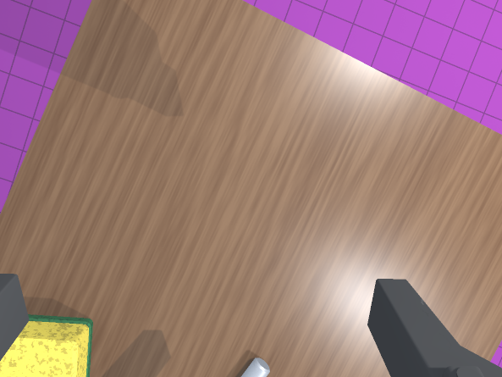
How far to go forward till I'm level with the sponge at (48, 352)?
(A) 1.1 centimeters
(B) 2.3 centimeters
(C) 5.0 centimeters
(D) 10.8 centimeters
C
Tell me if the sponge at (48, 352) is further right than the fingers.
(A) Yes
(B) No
B
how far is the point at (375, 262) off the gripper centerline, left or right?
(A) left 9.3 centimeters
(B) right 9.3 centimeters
B
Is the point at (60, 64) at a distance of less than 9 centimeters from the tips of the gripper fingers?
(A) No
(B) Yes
A
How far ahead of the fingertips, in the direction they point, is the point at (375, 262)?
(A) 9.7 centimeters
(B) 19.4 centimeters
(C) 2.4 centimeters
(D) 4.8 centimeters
A
